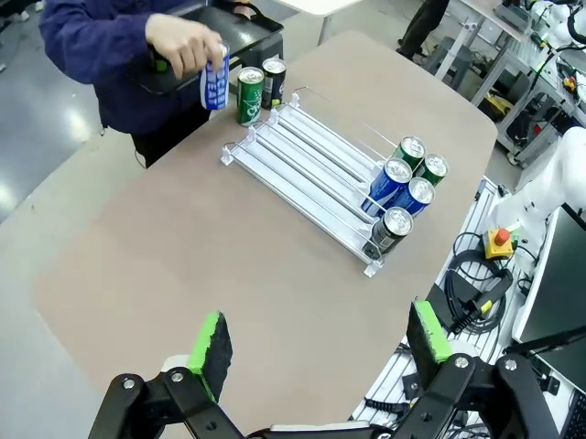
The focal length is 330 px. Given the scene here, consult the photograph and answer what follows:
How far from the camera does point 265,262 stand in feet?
1.93

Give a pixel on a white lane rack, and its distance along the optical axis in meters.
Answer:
(311,165), 0.685 meters

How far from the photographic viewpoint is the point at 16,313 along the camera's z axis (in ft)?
3.91

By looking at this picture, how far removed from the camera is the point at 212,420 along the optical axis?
8.4 cm

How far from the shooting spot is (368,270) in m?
0.61

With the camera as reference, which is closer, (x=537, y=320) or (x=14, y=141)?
(x=537, y=320)

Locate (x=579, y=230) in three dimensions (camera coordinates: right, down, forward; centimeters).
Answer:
(102.1, 2.3, 86.0)

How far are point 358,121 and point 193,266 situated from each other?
1.682 feet

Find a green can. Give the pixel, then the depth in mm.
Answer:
(249, 94), 624 mm

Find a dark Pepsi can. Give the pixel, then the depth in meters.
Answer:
(273, 81), 0.659 meters

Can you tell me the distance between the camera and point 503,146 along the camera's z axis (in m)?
2.20

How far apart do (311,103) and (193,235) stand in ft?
1.41

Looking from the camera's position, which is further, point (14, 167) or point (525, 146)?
point (525, 146)

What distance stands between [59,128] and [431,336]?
90.04 inches

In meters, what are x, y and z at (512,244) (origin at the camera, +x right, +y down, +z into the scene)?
(0.633, 0.061, 0.808)

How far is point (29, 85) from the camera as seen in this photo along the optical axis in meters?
1.81

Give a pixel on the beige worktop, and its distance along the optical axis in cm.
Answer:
(184,257), 57.0 cm

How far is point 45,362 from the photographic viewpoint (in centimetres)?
113.4

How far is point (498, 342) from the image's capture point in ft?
2.40

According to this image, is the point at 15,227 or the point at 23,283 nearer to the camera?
the point at 23,283

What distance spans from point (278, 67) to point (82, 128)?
1.67 metres
